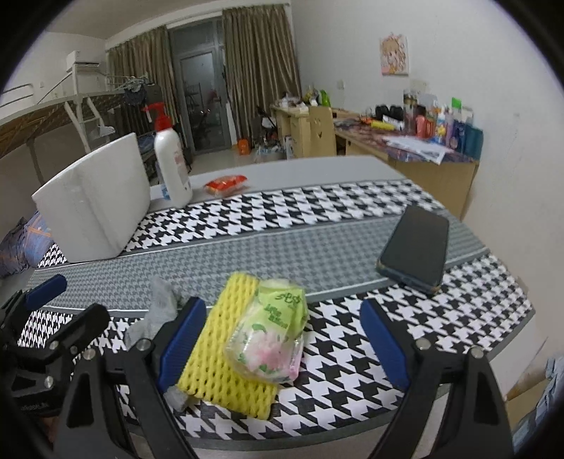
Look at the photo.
1. What's the camera's distance to the spot at pixel <347, 411>? (Unit: cm) Digits only.
11.3
2. Could you estimate how far the spot at pixel <200, 169> is from the camera? (Unit: cm) Digits only.
289.2
3. How far is it from the spot at pixel <443, 259> over to the spot at pixel <200, 169>? (Unit: cm) Digits only.
320.8
4. What's nearer the camera in this picture, the spot at pixel <255, 331> or the spot at pixel <223, 160>?
spot at pixel <255, 331>
5. the spot at pixel <216, 362> or the spot at pixel <443, 259> nearer to camera
spot at pixel <216, 362>
6. What depth would a depth sensor at the camera report for the spot at pixel <300, 209>? (Unit: cm) Digits only.
32.7
7. how far is the spot at pixel <300, 209> from the spot at pixel <347, 411> in real life
(Unit: cm) Digits only.
27.3
